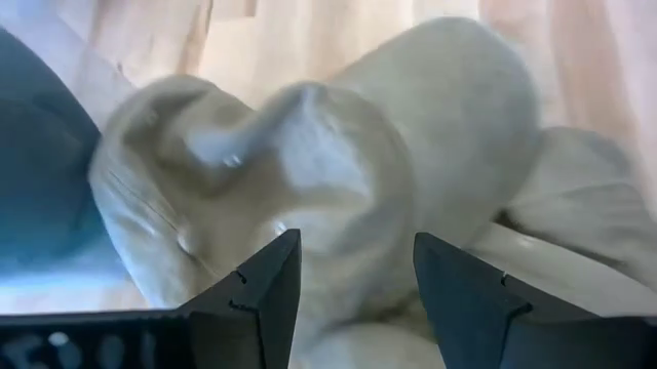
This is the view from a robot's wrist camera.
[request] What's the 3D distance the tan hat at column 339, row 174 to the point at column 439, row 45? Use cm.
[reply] Approximately 8.1 cm.
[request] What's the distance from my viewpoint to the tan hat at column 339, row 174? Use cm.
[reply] Approximately 14.8 cm.
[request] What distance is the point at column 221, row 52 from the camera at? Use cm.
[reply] Approximately 27.5 cm.
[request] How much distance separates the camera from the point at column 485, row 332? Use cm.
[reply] Approximately 6.7 cm.
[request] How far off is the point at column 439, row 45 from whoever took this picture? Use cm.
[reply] Approximately 16.0 cm.
